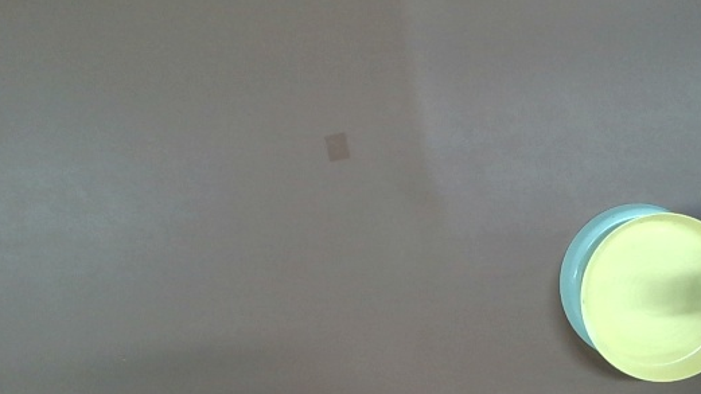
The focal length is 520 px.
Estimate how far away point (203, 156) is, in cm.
59.4
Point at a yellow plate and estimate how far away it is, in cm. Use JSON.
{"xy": [662, 315], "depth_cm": 56.2}
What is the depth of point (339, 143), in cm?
59.5
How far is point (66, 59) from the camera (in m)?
0.590
